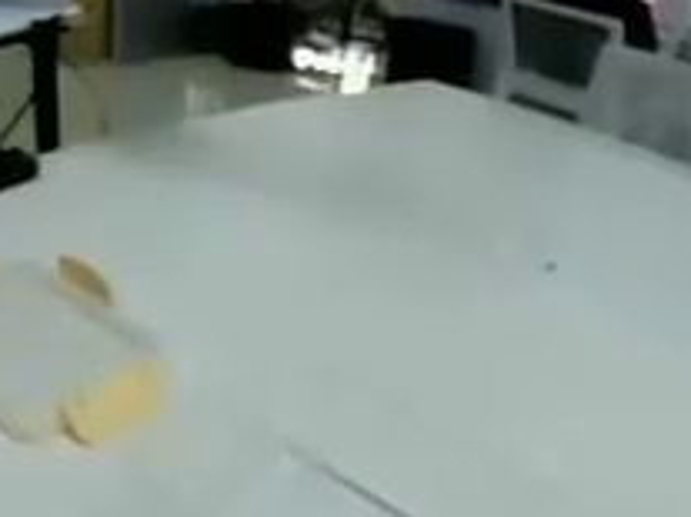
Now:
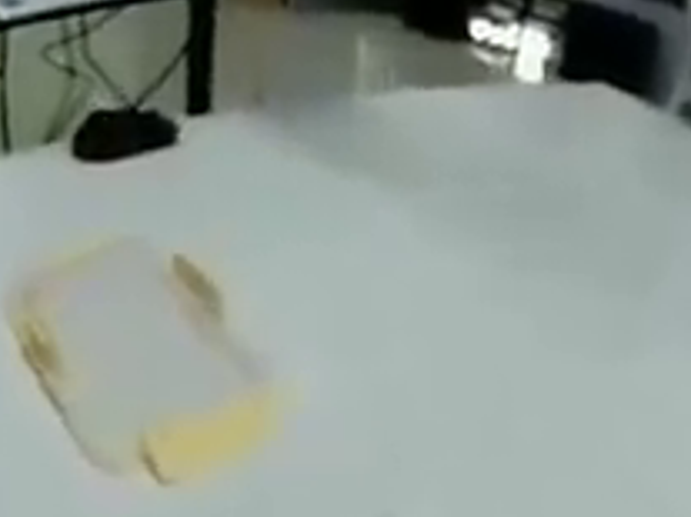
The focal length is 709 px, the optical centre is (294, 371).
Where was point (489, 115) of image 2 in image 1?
[329, 118]
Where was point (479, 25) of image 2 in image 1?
[301, 53]
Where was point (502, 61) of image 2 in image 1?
[327, 85]
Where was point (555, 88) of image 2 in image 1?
[387, 90]
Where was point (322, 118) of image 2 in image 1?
[171, 139]
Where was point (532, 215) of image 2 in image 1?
[378, 193]
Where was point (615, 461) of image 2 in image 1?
[494, 373]
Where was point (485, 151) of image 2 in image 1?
[326, 148]
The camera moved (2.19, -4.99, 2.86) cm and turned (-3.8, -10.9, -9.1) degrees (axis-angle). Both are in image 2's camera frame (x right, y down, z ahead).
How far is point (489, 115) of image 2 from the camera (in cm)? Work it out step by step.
In image 1: (329, 118)
Lens distortion: too large to triangulate
Estimated depth ≈ 80.8 cm
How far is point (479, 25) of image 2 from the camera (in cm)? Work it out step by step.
In image 1: (301, 53)
Lens distortion: too large to triangulate
Estimated depth ≈ 471.7 cm
